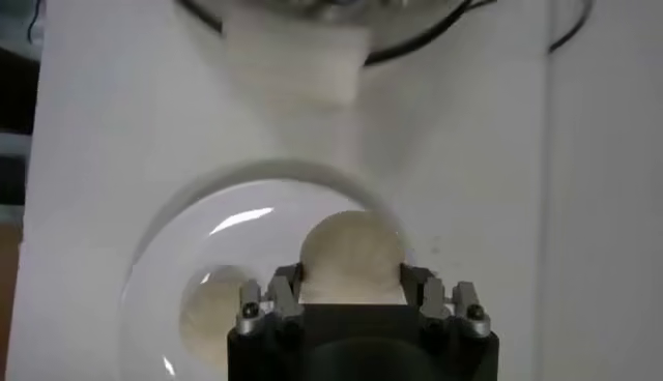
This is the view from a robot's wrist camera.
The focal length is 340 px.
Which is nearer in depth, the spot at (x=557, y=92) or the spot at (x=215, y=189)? The spot at (x=215, y=189).
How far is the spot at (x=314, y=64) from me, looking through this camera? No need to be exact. Depth: 20 cm.
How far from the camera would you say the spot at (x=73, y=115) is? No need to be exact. 35 cm from the camera.
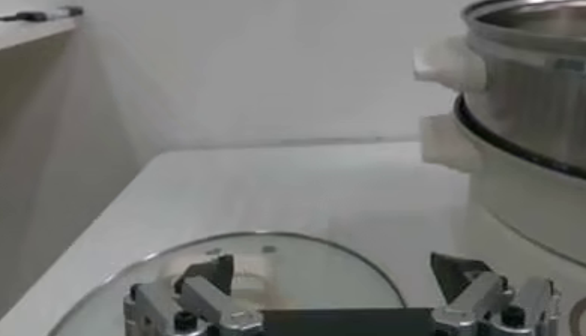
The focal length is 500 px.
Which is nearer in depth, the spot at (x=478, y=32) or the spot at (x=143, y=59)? The spot at (x=478, y=32).
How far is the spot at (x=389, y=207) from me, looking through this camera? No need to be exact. Depth: 55 cm.
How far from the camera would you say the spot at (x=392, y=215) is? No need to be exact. 54 cm from the camera.
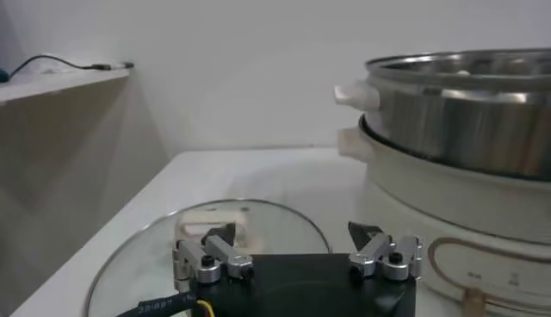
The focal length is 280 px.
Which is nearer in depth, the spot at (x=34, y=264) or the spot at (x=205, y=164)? The spot at (x=205, y=164).
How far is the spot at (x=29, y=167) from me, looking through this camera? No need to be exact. Depth: 81 cm.
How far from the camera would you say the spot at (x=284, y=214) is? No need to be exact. 44 cm from the camera.
